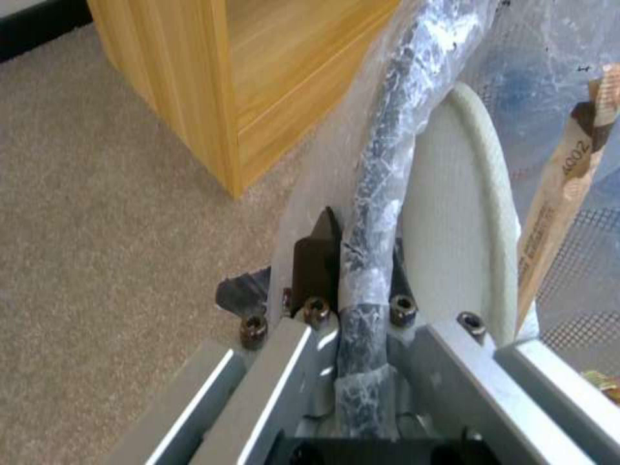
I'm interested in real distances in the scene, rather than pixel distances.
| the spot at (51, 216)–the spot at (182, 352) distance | 0.260 metres |
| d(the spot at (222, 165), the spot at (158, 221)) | 0.112 metres |
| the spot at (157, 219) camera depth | 0.467 metres |
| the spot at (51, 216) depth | 0.452 metres |
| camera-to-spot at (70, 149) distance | 0.511 metres |
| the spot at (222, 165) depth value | 0.472 metres |
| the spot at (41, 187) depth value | 0.472 metres |
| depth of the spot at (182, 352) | 0.384 metres |
